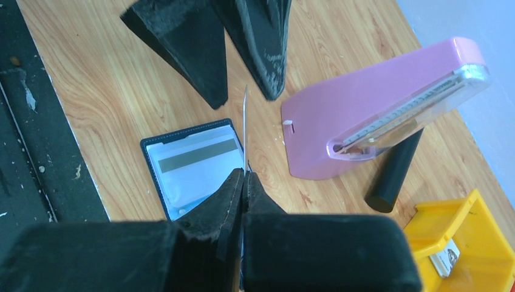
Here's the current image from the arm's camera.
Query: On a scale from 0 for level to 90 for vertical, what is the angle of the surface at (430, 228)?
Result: About 83 deg
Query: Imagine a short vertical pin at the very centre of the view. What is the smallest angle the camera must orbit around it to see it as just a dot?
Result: About 33 deg
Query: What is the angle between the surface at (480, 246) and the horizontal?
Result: About 86 deg
